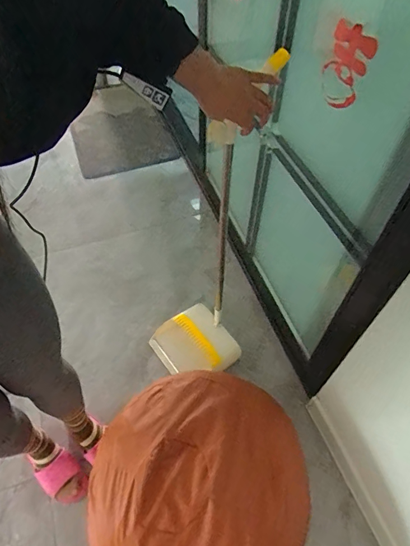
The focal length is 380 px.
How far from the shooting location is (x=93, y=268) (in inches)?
58.89

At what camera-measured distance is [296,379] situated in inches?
46.96

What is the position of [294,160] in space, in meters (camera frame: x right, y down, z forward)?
(0.216, -0.271, 0.915)

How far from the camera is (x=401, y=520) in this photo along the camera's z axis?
884 mm

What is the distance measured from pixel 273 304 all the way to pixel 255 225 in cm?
27.3

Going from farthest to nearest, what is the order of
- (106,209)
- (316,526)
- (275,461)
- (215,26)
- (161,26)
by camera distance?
(106,209), (215,26), (316,526), (275,461), (161,26)

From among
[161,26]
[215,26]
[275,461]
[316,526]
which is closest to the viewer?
[161,26]

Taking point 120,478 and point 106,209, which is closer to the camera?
point 120,478

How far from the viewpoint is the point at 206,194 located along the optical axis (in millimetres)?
1668

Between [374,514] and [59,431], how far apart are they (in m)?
0.871

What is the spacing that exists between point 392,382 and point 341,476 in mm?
347

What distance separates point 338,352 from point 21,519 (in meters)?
0.960

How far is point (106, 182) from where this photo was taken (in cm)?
171.7

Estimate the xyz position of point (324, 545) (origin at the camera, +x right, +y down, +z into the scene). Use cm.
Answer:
(30.3, 69.0, 96.5)

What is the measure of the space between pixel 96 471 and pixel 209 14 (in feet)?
4.139

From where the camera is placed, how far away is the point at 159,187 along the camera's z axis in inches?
67.50

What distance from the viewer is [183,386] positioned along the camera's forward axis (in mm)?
918

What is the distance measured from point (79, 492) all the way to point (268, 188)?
3.216ft

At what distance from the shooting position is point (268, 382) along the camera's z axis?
4.149 feet

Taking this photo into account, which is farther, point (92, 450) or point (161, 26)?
point (92, 450)

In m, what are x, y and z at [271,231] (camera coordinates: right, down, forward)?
(0.212, -0.131, 1.216)

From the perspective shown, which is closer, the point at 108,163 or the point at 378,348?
the point at 378,348

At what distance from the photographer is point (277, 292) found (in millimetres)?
1260
